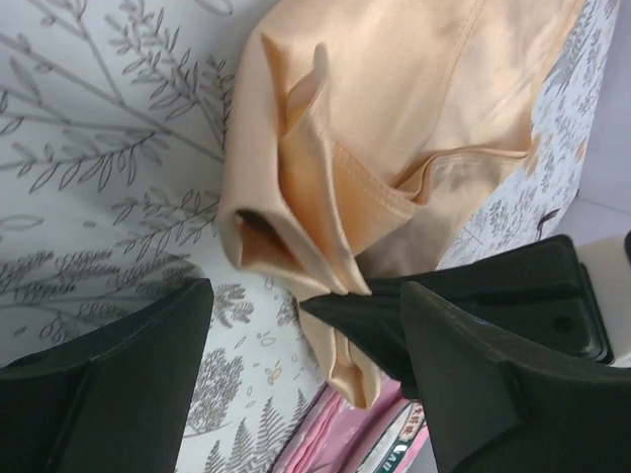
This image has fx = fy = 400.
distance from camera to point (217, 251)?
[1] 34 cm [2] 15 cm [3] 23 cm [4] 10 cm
[2]
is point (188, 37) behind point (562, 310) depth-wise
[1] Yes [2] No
[2]
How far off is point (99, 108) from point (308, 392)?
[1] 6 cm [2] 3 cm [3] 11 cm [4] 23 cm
[4]
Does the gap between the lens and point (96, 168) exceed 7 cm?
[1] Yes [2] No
[1]
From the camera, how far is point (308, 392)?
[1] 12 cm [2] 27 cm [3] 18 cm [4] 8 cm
[2]
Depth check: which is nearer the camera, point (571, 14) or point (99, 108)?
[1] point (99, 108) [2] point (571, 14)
[1]
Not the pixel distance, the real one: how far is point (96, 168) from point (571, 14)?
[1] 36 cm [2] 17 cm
[1]
